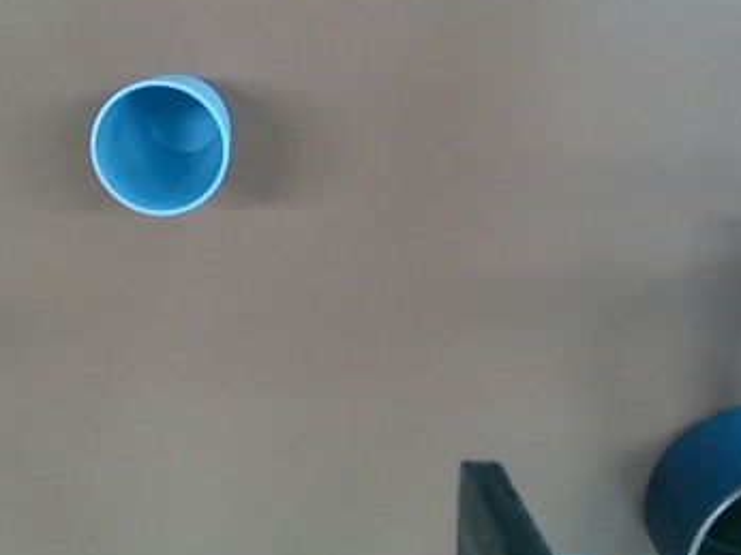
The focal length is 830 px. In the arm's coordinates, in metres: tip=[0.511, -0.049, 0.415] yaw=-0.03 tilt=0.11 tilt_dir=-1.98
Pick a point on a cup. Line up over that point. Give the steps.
Cup: at (159, 133)
Going straight down, the gripper lands at: (279, 133)
Error right in the picture ≈ -0.083 m
Error up in the picture ≈ 0.002 m
Picture right, in the arm's axes = (cos(yaw), sin(yaw)) = (cos(-0.03), sin(-0.03)) = (1.000, -0.030)
Picture up, in the arm's axes = (-sin(yaw), cos(yaw)) = (0.030, 1.000)
Move = error right × picture right + error up × picture up = -0.083 × (1.000, -0.030) + 0.002 × (0.030, 1.000) = (-0.083, 0.004) m
Target = tip + move = (0.511, -0.049) + (-0.083, 0.004) = (0.428, -0.045) m
Length of the move = √((-0.083)² + 0.004²) = 0.083 m
Lined up to begin with (within 0.02 m)? 0.083 ≥ 0.02, so no
